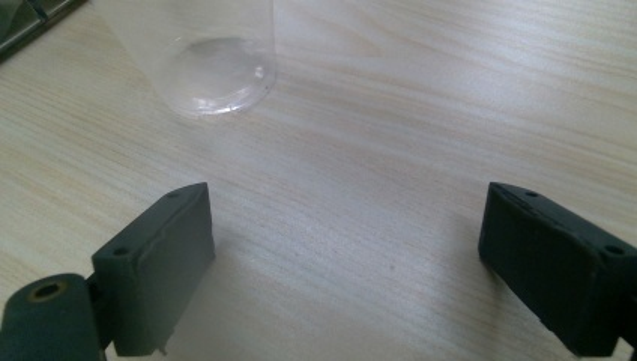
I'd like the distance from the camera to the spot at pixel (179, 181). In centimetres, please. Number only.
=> 11.9
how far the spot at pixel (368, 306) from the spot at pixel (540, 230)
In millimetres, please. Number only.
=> 51
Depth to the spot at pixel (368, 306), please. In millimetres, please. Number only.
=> 99
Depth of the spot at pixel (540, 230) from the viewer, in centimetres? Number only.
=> 7.0
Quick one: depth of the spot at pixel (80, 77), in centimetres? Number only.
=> 14.2
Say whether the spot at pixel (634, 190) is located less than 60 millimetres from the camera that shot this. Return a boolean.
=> false
